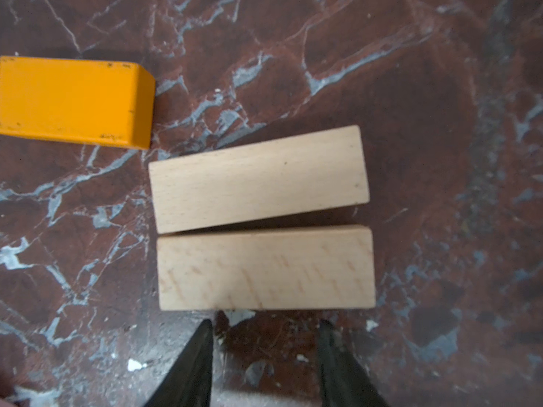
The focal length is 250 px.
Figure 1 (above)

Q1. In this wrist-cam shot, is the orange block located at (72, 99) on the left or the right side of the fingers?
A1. left

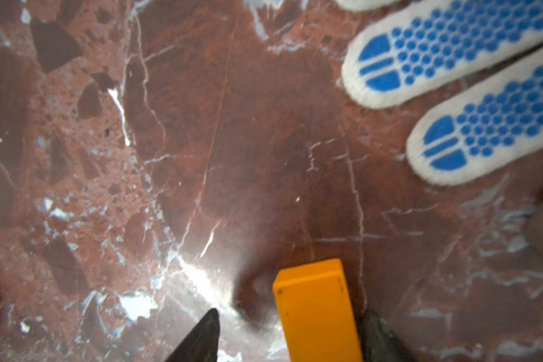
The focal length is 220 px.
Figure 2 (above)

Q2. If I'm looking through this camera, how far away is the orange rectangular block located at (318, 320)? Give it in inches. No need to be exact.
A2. 3

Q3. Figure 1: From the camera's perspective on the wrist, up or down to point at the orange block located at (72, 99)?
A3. up

